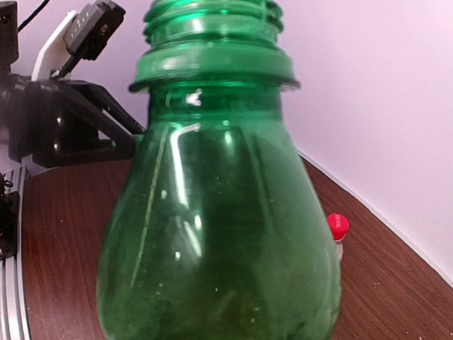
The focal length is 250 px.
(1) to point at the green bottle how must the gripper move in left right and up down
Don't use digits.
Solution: zero centimetres left, five centimetres up
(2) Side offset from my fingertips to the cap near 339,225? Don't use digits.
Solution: fourteen centimetres right
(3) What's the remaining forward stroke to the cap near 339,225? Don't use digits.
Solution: sixteen centimetres
